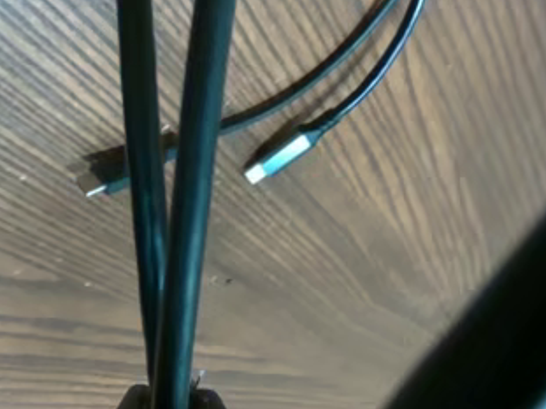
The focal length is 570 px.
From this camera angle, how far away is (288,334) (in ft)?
1.178

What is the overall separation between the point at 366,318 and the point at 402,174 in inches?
5.39

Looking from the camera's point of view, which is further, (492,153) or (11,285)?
(492,153)

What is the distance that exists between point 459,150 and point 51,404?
0.837 ft

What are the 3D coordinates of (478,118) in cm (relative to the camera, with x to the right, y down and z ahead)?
(10.9, -4.6, 32.9)

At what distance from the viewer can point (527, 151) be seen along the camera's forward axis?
1.306ft

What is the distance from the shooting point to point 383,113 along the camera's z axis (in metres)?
0.271

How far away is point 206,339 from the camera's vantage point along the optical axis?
1.002 feet

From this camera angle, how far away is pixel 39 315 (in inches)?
8.43

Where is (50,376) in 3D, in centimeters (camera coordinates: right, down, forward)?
(-9.9, 7.7, 24.2)

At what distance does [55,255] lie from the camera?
0.655 feet

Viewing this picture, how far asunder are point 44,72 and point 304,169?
5.25 inches

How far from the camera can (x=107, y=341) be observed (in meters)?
0.251

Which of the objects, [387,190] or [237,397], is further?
[237,397]

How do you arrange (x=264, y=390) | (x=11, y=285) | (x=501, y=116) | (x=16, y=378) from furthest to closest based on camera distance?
(x=264, y=390), (x=501, y=116), (x=16, y=378), (x=11, y=285)

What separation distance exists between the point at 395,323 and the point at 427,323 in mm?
59

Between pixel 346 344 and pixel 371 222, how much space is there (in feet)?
0.440

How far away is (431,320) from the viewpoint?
0.506 metres

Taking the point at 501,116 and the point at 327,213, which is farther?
the point at 501,116

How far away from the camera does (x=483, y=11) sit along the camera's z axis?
0.269 m

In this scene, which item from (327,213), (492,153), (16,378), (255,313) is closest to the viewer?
(16,378)

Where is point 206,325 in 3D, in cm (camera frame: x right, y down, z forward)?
(-3.5, 6.3, 29.6)

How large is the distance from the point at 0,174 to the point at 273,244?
14.8 centimetres
